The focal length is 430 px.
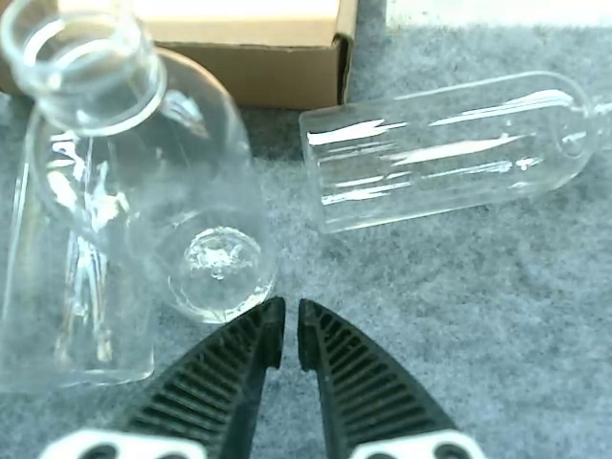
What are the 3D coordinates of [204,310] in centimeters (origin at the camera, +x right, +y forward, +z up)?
(-4.1, 15.7, -2.9)

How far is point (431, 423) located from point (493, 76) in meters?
0.15

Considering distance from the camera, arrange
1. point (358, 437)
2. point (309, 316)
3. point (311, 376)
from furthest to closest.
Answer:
1. point (311, 376)
2. point (309, 316)
3. point (358, 437)

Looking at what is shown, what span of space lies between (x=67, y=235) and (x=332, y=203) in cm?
10.4

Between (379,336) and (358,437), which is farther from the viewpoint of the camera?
(379,336)

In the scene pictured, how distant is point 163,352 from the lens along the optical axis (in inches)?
6.00

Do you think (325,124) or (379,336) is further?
(325,124)

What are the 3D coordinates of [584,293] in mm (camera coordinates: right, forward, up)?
(94, 151, -22)

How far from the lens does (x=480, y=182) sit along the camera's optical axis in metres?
0.17

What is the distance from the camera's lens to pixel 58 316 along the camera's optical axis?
0.520 feet

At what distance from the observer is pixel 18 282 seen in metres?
0.16

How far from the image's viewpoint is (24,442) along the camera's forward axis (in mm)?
145

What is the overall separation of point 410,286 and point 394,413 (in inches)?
2.93

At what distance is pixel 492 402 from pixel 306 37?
135 mm

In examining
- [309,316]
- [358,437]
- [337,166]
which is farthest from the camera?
[337,166]

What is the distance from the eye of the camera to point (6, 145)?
0.18 m

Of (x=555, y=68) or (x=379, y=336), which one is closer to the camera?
(x=379, y=336)

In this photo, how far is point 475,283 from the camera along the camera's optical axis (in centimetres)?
15.4

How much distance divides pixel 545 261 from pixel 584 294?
1.6 centimetres

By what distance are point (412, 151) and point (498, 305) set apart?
0.218 ft

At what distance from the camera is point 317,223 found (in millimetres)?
164

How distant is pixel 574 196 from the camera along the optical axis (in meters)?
0.16

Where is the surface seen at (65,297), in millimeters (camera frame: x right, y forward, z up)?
(-93, 161, -25)
